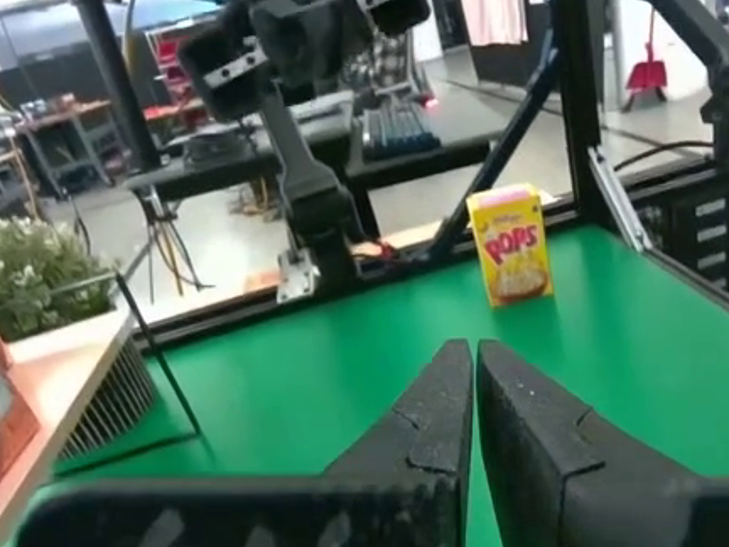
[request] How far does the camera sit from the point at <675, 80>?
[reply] 4205 millimetres.
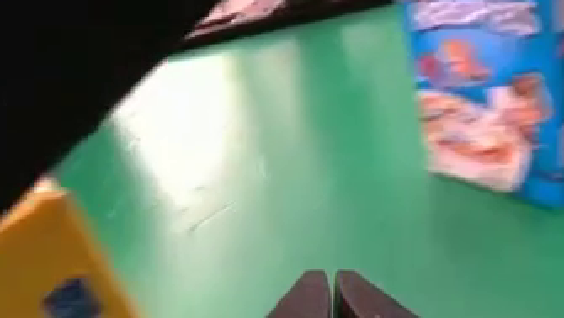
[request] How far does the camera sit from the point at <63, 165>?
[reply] 452 millimetres.
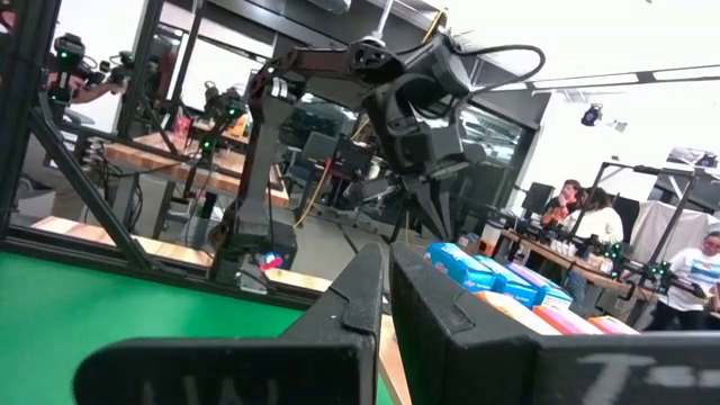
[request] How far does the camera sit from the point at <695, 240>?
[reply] 3334 millimetres.
